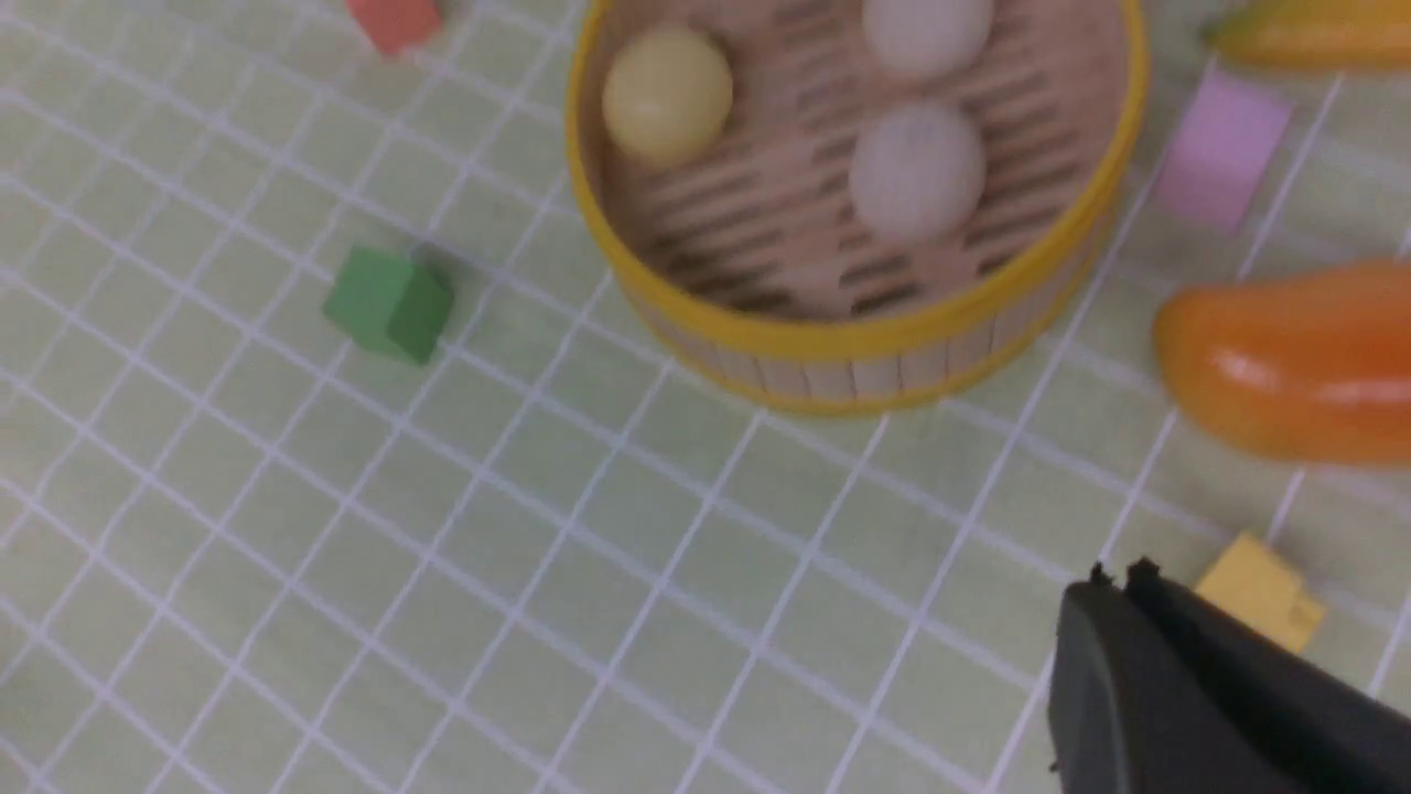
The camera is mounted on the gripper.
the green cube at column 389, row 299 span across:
5 cm
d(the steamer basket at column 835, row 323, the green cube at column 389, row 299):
20 cm
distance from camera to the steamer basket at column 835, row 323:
39 cm
